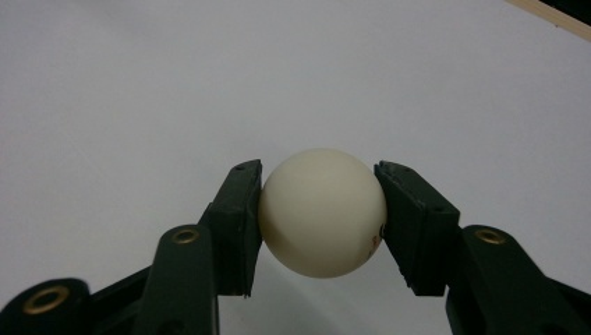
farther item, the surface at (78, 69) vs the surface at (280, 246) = the surface at (78, 69)
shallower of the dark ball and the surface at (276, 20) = can't see any dark ball
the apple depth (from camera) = no apple in view
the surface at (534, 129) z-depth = 22.0 centimeters
